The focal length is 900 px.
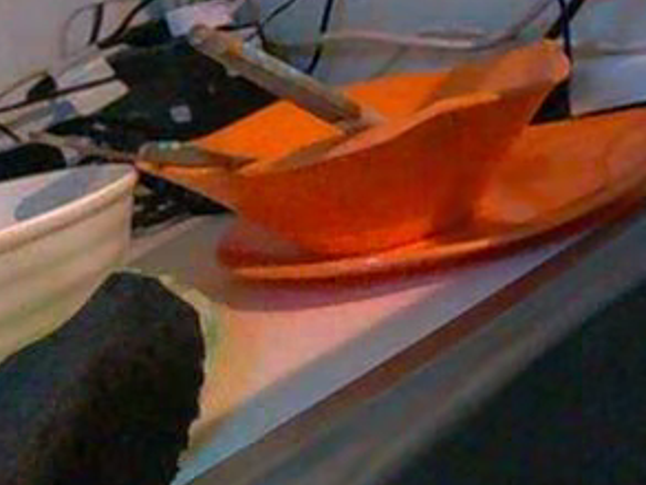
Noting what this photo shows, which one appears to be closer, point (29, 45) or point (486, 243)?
point (486, 243)

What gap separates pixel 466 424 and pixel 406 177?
0.124m

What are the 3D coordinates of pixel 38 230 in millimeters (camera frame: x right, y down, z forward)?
(-74, -3, 247)

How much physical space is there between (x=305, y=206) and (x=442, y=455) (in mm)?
139

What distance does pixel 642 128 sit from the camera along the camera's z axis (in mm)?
400

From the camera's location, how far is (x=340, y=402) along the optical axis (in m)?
0.255

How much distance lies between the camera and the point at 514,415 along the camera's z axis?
0.253 m

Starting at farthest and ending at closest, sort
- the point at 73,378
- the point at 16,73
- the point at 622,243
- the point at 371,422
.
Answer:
the point at 16,73 → the point at 622,243 → the point at 371,422 → the point at 73,378

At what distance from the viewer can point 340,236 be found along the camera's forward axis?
1.198 feet

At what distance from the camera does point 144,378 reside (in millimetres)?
88

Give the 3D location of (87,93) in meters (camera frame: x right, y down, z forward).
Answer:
(-0.181, -0.115, 0.722)

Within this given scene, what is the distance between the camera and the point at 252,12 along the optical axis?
0.757 meters

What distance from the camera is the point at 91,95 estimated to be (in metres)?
0.722

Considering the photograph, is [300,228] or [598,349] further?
[300,228]

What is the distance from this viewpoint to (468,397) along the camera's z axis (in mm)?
247

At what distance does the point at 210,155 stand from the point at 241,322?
0.213ft

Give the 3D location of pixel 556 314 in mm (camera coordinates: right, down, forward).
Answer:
(76, 24, 283)

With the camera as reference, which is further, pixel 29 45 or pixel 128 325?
pixel 29 45

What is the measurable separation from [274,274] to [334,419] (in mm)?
130

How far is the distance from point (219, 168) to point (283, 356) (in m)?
0.081

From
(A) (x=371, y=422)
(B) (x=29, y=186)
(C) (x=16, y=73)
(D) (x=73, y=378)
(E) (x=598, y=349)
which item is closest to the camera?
(D) (x=73, y=378)

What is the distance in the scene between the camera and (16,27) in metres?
0.835

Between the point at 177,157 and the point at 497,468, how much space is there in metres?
0.180
